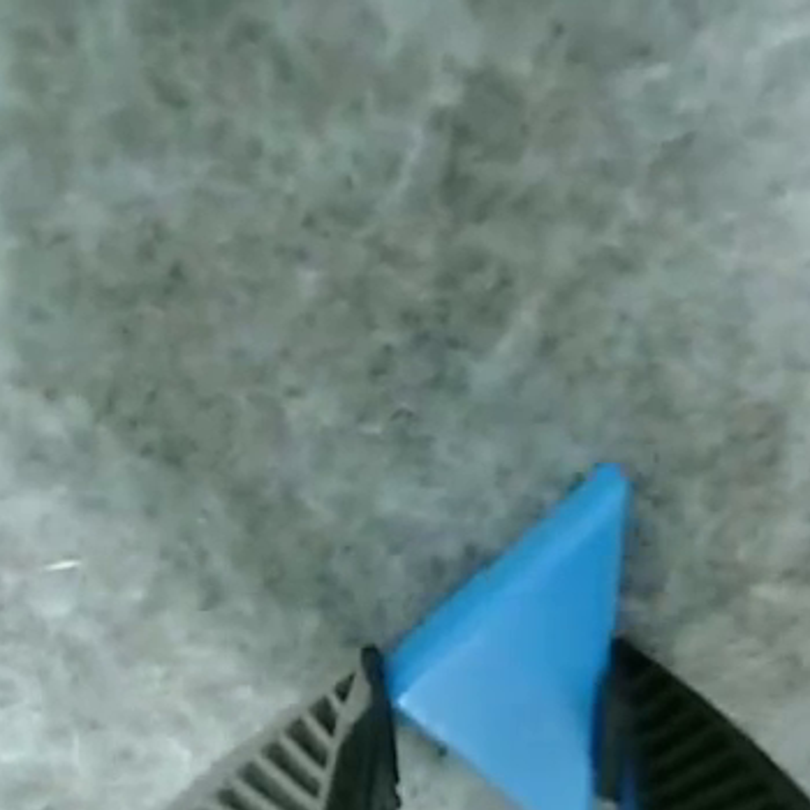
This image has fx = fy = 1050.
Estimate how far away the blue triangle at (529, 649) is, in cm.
11.8
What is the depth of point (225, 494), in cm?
11.4
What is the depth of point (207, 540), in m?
0.116
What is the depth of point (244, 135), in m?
0.098
